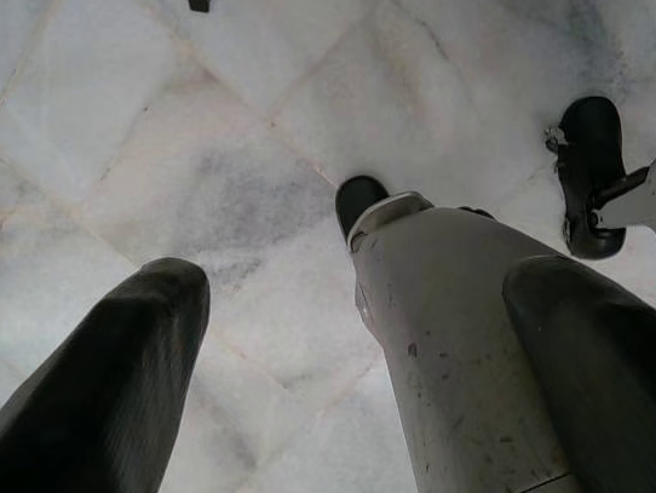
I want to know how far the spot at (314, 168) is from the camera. Approximately 0.589 m.
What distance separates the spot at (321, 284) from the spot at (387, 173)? Looks like 0.160 m.
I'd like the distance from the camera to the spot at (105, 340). Looks like 0.066 m.
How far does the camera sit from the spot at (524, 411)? Somewhere near 0.094 m.
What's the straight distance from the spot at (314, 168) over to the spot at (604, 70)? Approximately 0.352 m.
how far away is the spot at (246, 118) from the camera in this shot I'd say 0.575 m.
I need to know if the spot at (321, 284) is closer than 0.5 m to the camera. No.
